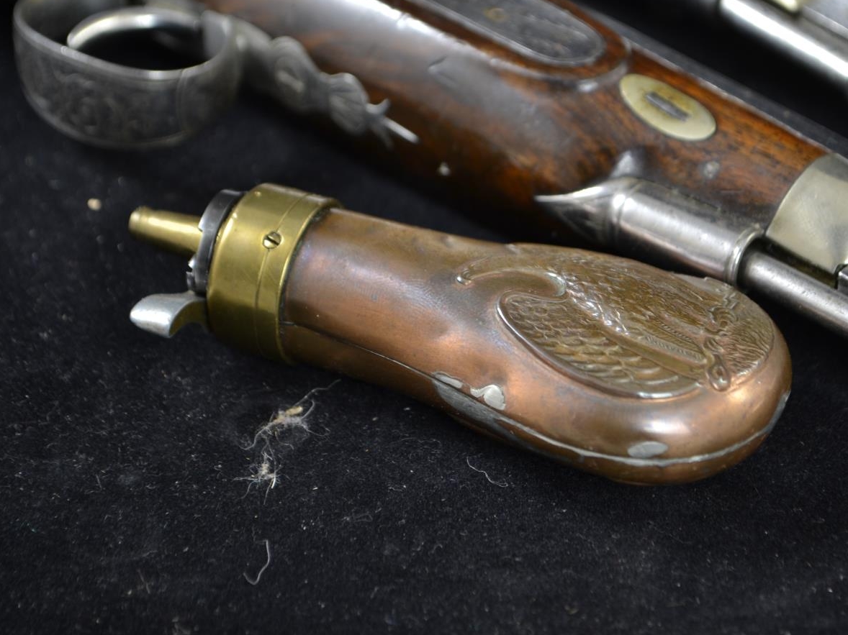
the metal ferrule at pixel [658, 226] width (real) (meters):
0.013
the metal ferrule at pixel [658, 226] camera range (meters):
0.329
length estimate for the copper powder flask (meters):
0.109
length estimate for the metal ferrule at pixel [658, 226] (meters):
0.039
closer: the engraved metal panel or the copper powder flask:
copper powder flask
